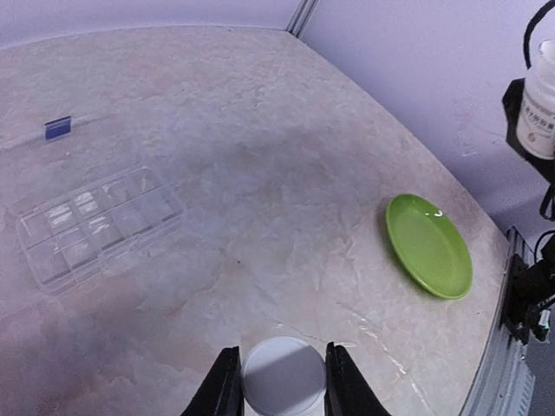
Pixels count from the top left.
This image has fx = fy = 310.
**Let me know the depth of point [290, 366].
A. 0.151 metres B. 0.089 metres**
B

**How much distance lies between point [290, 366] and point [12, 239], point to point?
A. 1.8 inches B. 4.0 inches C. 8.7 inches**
C

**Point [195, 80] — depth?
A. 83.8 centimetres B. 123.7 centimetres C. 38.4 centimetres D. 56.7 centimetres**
C

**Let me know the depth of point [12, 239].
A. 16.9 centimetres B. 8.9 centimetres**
A

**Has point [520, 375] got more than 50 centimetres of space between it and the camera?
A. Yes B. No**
B

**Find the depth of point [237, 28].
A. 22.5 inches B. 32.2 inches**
A

